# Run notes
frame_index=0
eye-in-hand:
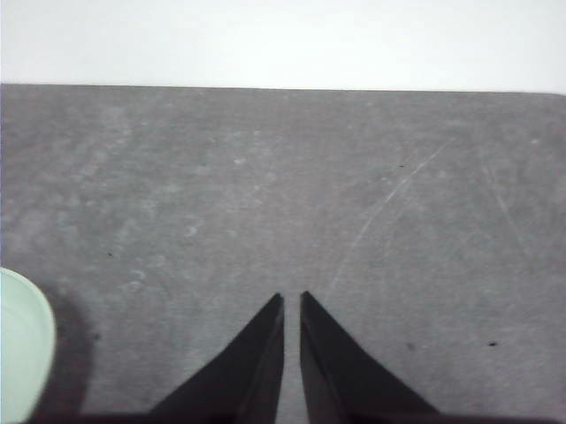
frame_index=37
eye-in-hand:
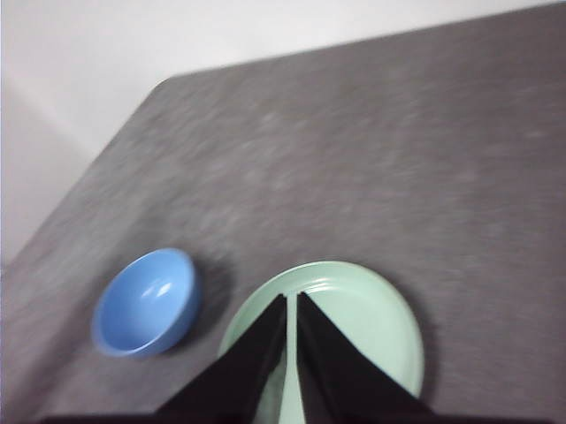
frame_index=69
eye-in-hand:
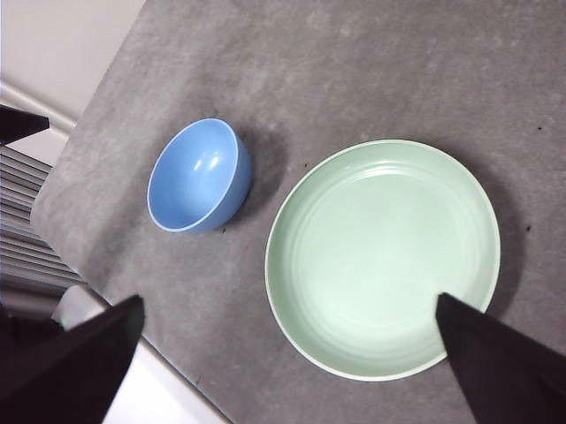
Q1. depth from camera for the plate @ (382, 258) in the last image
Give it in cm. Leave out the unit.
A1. 34.0

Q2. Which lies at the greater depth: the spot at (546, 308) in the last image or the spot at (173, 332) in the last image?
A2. spot at (173, 332) in the last image

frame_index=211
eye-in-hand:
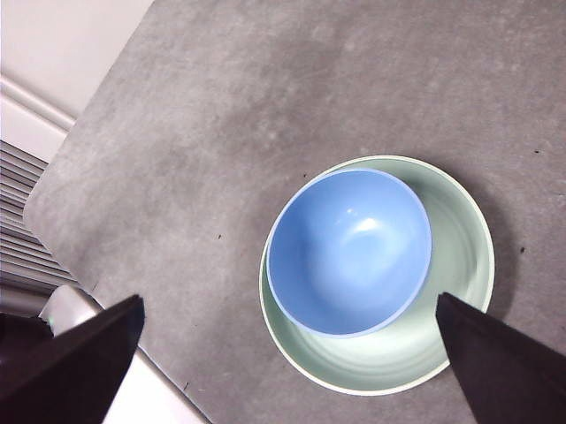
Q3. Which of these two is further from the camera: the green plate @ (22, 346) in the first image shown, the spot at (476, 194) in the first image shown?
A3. spot at (476, 194) in the first image shown

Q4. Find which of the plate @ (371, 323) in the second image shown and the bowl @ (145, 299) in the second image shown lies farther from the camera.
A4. bowl

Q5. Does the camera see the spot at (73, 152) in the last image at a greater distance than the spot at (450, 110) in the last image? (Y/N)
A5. Y

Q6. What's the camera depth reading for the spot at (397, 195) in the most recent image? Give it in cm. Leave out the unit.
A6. 31.9

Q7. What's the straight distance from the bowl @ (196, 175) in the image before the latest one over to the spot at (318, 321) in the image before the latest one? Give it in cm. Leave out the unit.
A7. 25.4

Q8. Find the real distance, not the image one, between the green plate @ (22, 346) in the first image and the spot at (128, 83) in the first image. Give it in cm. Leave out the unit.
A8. 55.0

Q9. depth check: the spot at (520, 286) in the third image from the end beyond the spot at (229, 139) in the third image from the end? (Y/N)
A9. N

